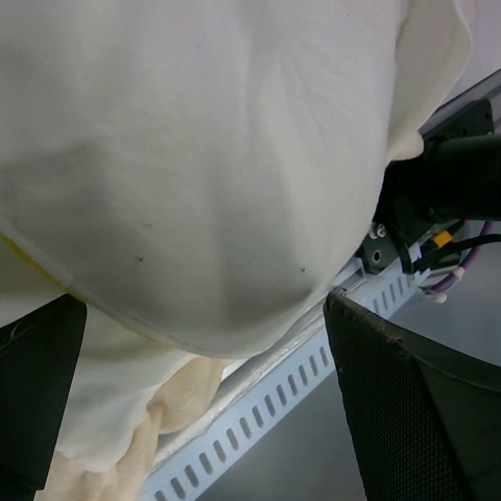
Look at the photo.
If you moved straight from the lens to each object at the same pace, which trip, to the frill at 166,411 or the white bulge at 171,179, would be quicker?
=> the white bulge
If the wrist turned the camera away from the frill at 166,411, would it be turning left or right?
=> right
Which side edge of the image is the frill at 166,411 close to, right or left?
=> left
